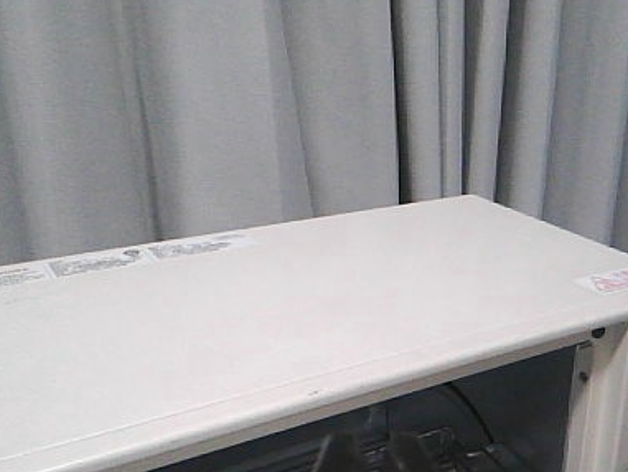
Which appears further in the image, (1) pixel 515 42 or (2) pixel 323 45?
(1) pixel 515 42

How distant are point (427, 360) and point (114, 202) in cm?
37.2

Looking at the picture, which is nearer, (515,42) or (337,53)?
(337,53)

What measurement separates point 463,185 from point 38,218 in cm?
39.2

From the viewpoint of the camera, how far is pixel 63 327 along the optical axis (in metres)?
0.368

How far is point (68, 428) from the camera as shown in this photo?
28.8 cm

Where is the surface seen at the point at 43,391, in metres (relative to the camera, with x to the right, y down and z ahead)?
(-0.101, 0.059, 0.314)

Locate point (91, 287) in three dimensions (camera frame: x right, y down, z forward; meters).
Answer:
(-0.109, 0.026, 0.411)

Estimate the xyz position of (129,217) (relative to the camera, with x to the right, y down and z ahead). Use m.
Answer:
(-0.144, -0.015, 0.651)

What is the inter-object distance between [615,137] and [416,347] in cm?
58.6

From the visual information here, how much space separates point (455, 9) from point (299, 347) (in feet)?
1.539

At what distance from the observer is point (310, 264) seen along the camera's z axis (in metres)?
0.443

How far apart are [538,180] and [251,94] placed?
325 millimetres

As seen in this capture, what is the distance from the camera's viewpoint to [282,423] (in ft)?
0.997

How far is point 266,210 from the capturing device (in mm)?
683

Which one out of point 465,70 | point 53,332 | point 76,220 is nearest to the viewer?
point 53,332

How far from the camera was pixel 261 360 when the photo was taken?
1.096 ft

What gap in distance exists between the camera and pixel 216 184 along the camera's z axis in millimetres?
662

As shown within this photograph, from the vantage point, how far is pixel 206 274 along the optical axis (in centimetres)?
42.8

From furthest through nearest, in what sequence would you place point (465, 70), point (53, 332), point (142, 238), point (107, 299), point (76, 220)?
point (465, 70)
point (142, 238)
point (76, 220)
point (107, 299)
point (53, 332)

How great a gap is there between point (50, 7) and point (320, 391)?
0.378 m

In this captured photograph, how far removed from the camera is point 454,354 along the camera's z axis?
33.6 centimetres

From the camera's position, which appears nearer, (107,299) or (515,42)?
(107,299)
